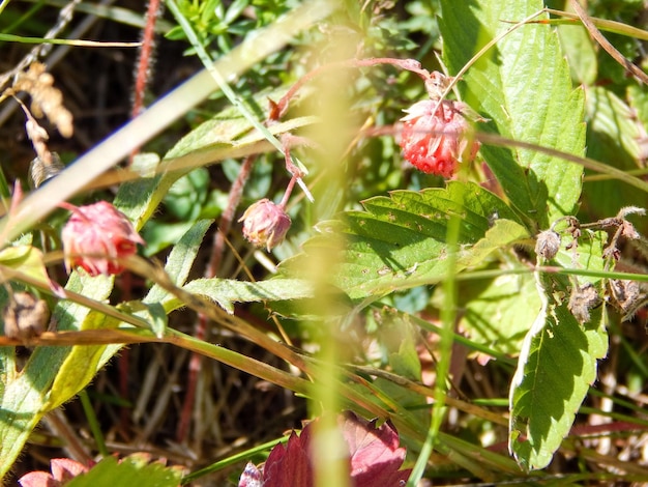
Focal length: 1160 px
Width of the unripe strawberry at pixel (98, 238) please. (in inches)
0.4 in
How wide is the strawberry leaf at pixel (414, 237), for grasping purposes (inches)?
0.6 in
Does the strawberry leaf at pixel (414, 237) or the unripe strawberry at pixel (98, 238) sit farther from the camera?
the strawberry leaf
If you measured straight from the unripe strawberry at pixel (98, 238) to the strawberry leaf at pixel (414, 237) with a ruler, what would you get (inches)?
2.3 in
